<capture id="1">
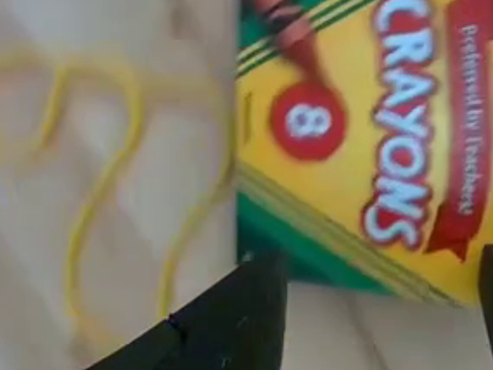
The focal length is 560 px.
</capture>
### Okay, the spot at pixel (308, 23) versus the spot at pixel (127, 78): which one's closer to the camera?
The spot at pixel (308, 23).

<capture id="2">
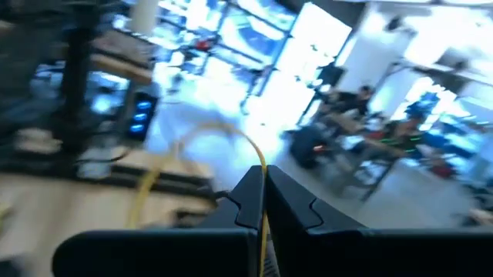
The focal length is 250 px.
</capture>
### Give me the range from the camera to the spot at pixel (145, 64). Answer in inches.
Roughly 62.3 inches.

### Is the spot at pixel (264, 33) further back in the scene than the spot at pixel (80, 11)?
Yes.

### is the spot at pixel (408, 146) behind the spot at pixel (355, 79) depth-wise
No.

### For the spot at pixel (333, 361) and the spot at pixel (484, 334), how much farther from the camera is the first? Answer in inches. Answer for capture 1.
Roughly 0.9 inches.

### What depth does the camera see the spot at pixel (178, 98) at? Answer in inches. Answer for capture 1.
Roughly 6.5 inches.

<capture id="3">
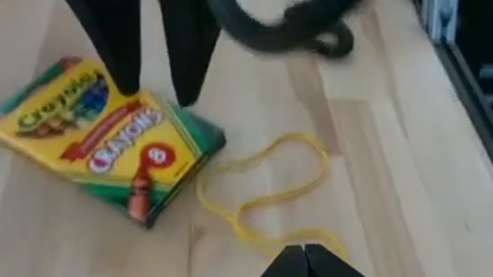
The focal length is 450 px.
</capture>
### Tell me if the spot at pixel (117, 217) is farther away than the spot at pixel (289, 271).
Yes.

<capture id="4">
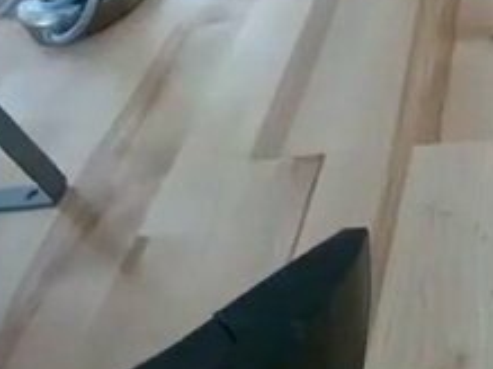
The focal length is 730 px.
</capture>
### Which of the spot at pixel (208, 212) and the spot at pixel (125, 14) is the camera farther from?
The spot at pixel (125, 14).

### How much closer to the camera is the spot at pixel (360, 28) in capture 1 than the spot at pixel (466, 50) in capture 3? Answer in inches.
15.0 inches.

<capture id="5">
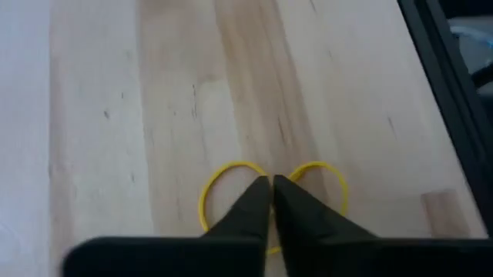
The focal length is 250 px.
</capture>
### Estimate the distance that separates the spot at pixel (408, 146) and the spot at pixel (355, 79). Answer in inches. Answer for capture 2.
Roughly 68.1 inches.

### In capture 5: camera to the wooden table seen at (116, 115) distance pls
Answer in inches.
Roughly 4.6 inches.

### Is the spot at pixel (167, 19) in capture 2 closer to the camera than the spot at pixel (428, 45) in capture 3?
No.

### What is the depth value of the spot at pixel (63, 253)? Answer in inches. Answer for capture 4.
Roughly 15.5 inches.

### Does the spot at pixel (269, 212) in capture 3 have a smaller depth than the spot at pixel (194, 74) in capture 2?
Yes.

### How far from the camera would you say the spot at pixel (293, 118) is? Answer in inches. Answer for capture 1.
Roughly 5.0 inches.

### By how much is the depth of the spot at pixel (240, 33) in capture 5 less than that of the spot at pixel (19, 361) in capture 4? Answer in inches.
9.1 inches.

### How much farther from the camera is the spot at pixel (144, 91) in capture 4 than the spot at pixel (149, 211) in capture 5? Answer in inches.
14.2 inches.

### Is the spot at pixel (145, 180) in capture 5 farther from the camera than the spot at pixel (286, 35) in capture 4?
No.

